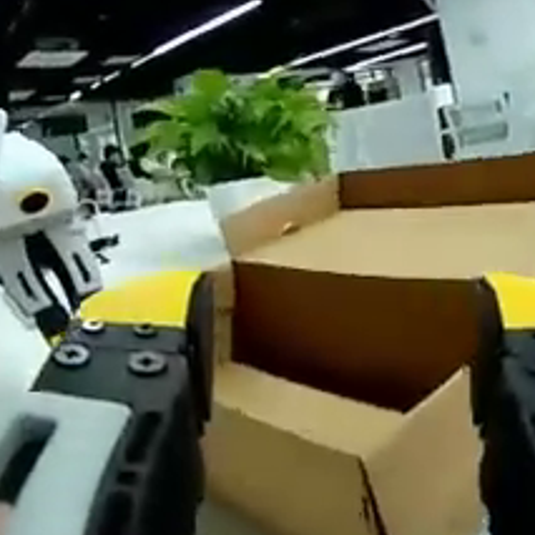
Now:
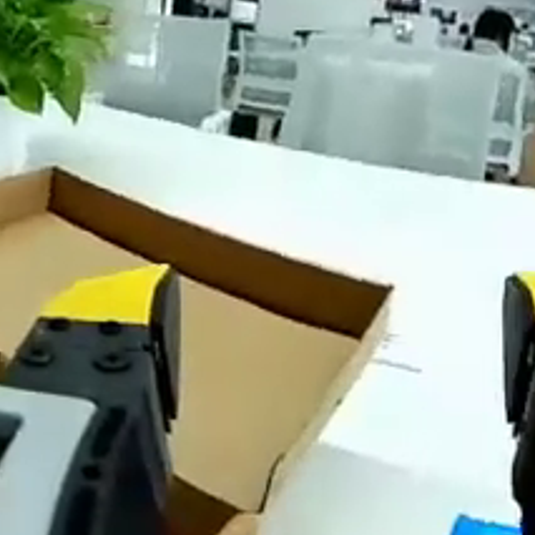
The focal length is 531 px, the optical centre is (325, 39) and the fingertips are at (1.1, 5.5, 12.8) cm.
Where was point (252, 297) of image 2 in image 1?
[516, 198]
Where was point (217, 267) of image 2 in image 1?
[487, 186]
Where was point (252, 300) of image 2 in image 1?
[518, 200]
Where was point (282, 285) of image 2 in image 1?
[533, 175]
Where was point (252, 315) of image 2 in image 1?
[519, 203]
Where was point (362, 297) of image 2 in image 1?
out of view
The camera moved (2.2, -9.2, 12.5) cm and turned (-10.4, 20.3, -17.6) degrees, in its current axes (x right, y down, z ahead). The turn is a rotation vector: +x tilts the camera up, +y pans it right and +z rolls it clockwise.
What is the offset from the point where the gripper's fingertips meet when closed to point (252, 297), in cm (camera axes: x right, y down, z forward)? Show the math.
Match in image 1: (516, 198)
Lens distortion: noticeable, but triangulation still works here
With the camera's turn undone = (516, 198) rotated by (10.4, -20.3, 17.6) degrees = (282, 111)
Shift in y = 111 − 297 = -186 px
Pixels from centre = 111 − 39 = 72 px
Depth = (focal length × move down − pixels from centre × move ahead) / shift = (531 × (-9.2) − 72 × 12.5) / (-186) = (-4885.2 − 900) / (-186) = -5785.2 / (-186) = 31.1 cm
Right of the camera ≈ -4.7 cm
Down from the camera ≈ 16.7 cm
From the fingertips = (right, down, depth) − fingertips = (-4.7, 16.7, 31.1) − (1.1, 5.5, 12.8) = (-5.8, 11.2, 18.3) cm
Between the fingers? no
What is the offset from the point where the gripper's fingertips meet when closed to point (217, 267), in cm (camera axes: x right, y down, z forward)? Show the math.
Match in image 1: (487, 186)
Lens distortion: noticeable, but triangulation still works here
With the camera's turn undone = (487, 186) rotated by (10.4, -20.3, 17.6) degrees = (260, 95)
Shift in y = 95 − 267 = -172 px
Pixels from centre = 95 − 39 = 56 px
Depth = (focal length × move down − pixels from centre × move ahead) / shift = (531 × (-9.2) − 56 × 12.5) / (-172) = (-4885.2 − 700) / (-172) = -5585.2 / (-172) = 32.5 cm
Right of the camera ≈ -7.2 cm
Down from the camera ≈ 15.2 cm
From the fingertips = (right, down, depth) − fingertips = (-7.2, 15.2, 32.5) − (1.1, 5.5, 12.8) = (-8.3, 9.7, 19.7) cm
Between the fingers? no
